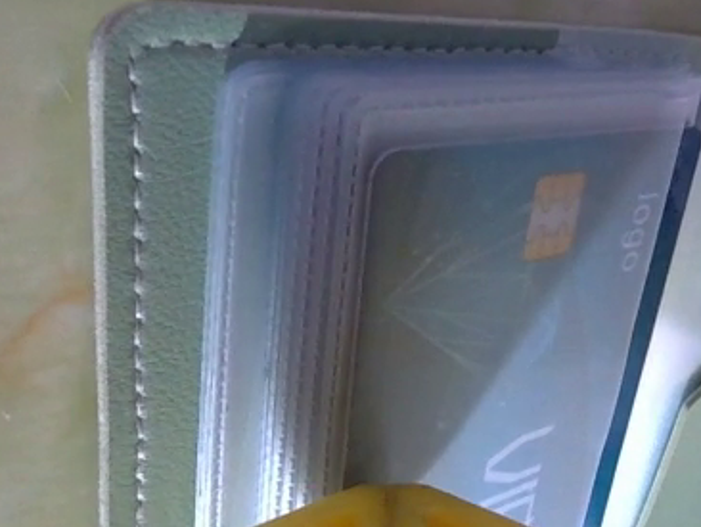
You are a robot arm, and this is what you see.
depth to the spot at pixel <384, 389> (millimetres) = 89
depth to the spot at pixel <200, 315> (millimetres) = 84
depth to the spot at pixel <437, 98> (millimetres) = 78
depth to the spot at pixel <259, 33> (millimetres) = 75
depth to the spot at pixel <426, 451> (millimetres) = 97
